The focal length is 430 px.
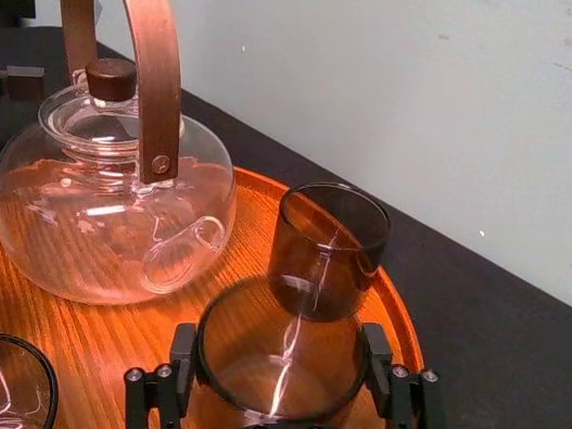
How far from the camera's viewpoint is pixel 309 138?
440mm

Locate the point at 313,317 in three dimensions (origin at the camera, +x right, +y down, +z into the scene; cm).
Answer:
(1.2, 4.6, 19.3)

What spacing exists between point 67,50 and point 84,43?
1.2 cm

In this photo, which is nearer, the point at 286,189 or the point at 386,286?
the point at 386,286

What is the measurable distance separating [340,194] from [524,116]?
146mm

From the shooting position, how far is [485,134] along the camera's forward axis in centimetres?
32.4

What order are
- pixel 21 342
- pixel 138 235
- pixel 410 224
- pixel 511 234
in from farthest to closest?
pixel 410 224, pixel 511 234, pixel 138 235, pixel 21 342

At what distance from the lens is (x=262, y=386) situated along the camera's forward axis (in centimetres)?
18.9

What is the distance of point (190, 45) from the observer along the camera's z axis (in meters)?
0.519

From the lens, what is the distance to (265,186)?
1.169ft

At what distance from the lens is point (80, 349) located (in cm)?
22.0

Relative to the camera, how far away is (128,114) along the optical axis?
0.741ft

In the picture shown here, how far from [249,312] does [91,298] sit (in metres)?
0.096

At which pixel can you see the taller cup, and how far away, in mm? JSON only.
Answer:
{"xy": [329, 247], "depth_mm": 228}

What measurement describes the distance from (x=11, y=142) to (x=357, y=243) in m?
0.215

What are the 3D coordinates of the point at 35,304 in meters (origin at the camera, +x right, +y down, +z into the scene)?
(-0.144, 0.052, 0.237)

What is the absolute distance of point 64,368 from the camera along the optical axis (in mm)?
210

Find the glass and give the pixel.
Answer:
[281,328]

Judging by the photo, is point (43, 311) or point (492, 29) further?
point (492, 29)
